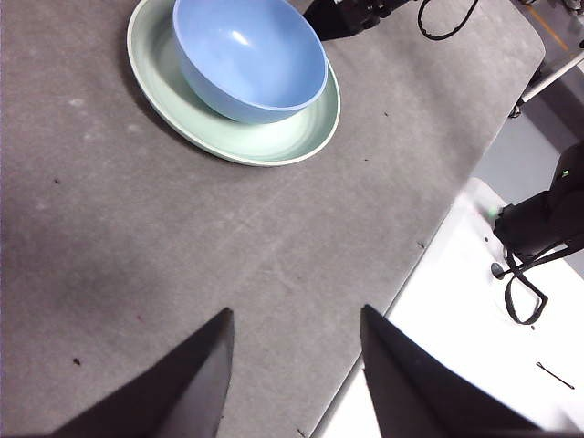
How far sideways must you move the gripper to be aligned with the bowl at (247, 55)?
Left by 0.052 m.
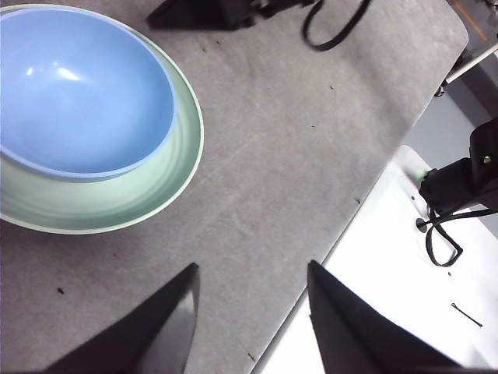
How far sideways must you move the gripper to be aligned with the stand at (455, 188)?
Right by 0.252 m.
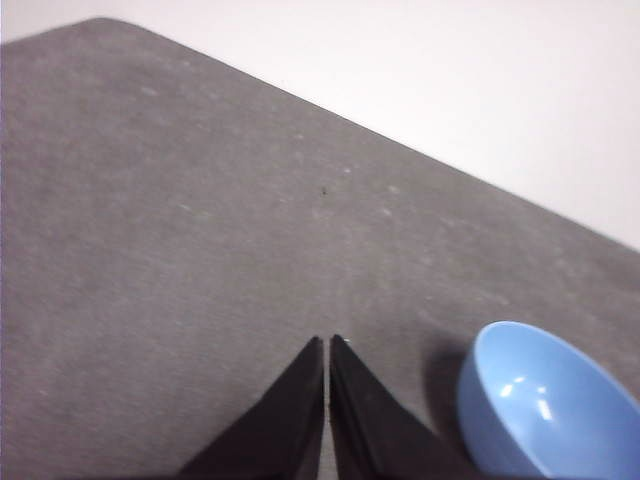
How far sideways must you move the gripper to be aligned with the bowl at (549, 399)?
Right by 0.155 m.
